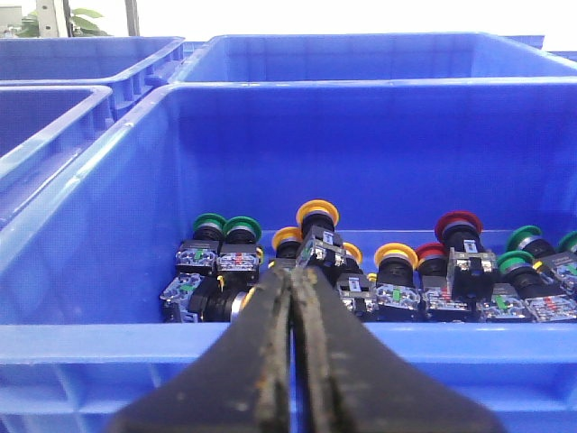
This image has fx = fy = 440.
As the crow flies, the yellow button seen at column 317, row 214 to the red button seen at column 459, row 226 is 12 centimetres.
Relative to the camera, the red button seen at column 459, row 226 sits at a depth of 38 centimetres.
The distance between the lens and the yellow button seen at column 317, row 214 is 40 centimetres.
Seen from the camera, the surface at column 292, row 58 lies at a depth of 70 centimetres.
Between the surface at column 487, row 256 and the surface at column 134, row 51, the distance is 60 centimetres.
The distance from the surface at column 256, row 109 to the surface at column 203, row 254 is 14 centimetres.
